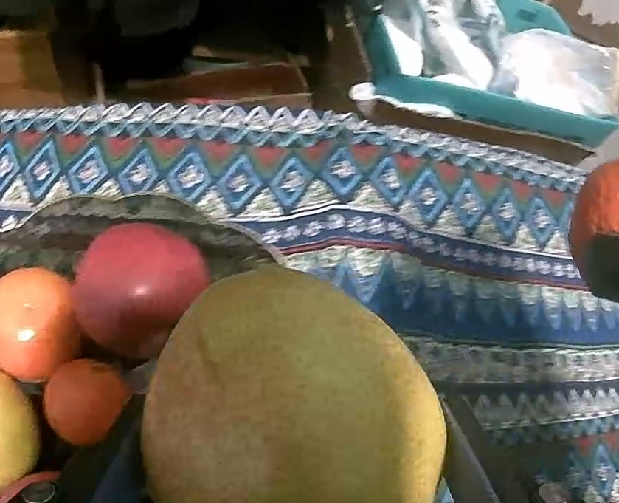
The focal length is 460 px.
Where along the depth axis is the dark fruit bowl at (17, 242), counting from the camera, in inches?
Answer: About 10.2 in
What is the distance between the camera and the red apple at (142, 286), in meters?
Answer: About 0.202 m
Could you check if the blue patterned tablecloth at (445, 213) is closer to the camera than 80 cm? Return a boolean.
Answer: True
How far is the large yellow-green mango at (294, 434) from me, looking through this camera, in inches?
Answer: About 3.0 in
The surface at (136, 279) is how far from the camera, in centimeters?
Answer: About 20.2 cm
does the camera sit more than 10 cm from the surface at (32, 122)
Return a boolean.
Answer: True
